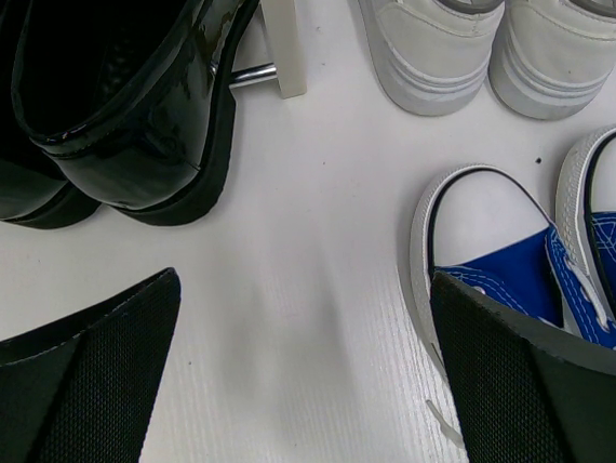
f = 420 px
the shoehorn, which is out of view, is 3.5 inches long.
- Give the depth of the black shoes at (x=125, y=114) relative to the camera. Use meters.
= 0.166
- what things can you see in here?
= shiny black footwear, white shoes, blue sneakers, a metal rod, gripper fingers
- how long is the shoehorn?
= 3.5 inches
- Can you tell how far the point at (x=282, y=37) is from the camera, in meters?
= 0.233
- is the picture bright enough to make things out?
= yes, it's well lit and the objects are easy to see.
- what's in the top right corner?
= a pair of white shoes
